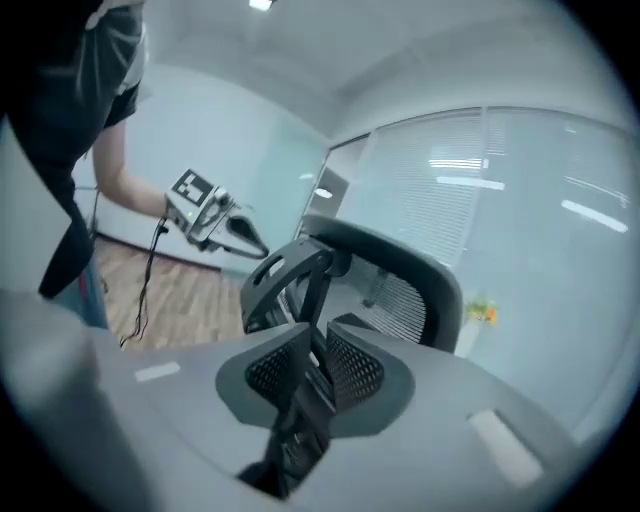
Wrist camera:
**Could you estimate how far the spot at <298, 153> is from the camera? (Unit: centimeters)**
That's 191.2 cm.

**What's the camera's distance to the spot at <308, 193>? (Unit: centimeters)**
About 216.6 cm from the camera.

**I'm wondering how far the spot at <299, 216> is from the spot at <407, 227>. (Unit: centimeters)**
Approximately 163.6 cm.

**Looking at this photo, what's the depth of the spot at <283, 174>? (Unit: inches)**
About 76.2 in from the camera.

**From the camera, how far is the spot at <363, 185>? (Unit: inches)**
Its depth is about 51.7 in.

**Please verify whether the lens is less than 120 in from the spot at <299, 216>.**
Yes

